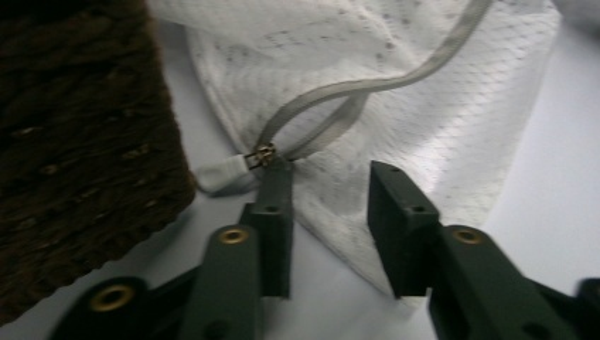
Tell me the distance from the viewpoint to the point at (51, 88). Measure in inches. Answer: around 1.9 in
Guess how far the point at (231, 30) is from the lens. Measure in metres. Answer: around 0.114 m
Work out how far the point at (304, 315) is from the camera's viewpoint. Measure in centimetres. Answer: around 9.4 cm
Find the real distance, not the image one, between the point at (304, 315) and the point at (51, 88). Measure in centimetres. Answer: around 8.4 cm
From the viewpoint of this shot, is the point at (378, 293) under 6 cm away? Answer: no
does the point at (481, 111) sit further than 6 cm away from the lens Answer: yes
